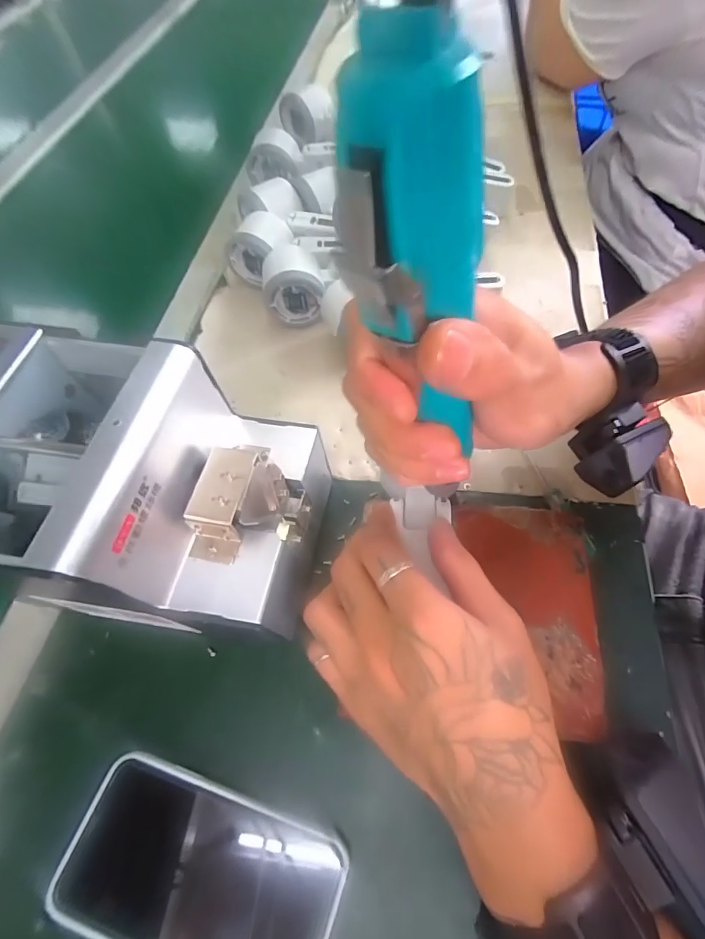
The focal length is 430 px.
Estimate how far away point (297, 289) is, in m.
0.39
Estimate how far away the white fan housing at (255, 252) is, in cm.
44.5
